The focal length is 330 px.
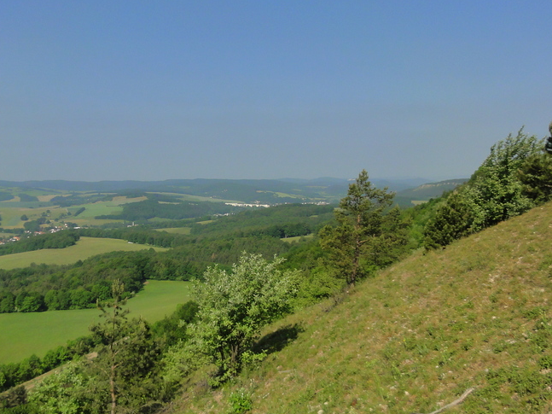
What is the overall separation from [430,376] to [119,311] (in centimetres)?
1470

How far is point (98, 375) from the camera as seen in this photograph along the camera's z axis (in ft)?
54.3

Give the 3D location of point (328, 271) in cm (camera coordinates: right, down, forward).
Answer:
(540, 764, 3940)

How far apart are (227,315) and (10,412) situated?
150ft

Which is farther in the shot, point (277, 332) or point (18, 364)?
point (18, 364)

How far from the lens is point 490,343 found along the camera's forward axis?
1297 cm

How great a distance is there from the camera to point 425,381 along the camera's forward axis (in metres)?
12.3

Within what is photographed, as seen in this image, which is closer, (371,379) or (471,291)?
(371,379)

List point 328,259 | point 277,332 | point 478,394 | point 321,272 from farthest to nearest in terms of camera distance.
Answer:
point 321,272
point 328,259
point 277,332
point 478,394

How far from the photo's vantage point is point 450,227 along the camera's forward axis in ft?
101

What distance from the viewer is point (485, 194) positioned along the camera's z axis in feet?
108

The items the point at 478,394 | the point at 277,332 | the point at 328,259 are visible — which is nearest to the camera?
the point at 478,394

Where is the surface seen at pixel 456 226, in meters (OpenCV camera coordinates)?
(14.58, 1.82, 30.90)

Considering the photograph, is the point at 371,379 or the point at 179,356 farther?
the point at 179,356

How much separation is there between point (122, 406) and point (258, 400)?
303 inches

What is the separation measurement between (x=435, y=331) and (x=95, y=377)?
17.2 m

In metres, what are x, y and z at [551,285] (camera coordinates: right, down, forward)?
(10.63, 3.22, 15.23)

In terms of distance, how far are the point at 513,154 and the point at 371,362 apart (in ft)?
90.6

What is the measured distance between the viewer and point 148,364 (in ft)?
58.2

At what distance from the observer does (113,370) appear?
16.4m

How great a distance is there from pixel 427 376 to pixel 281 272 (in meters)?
10.8

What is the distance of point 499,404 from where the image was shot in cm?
977

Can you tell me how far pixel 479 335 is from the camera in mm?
13829
